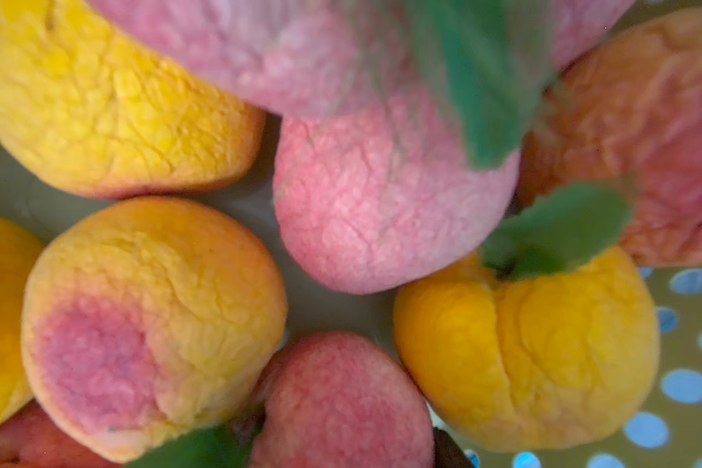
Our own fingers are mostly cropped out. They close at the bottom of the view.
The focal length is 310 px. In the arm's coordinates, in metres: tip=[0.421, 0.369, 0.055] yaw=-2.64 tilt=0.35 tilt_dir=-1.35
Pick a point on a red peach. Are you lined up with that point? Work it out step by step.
Red peach: pixel (338, 432)
Where the gripper would land: (332, 449)
Error right in the picture ≈ -0.001 m
Error up in the picture ≈ 0.021 m
Picture right, in the arm's axes = (cos(yaw), sin(yaw)) = (cos(-2.64), sin(-2.64)) = (-0.877, -0.481)
Picture up, in the arm's axes = (-sin(yaw), cos(yaw)) = (0.481, -0.877)
Move = error right × picture right + error up × picture up = -0.001 × (-0.877, -0.481) + 0.021 × (0.481, -0.877) = (0.011, -0.018) m
Goal = tip + move = (0.421, 0.369) + (0.011, -0.018) = (0.432, 0.351) m
Distance to move = √(0.011² + (-0.018)²) = 0.021 m
Lined up (within 0.02 m)? 0.021 ≥ 0.02, so no
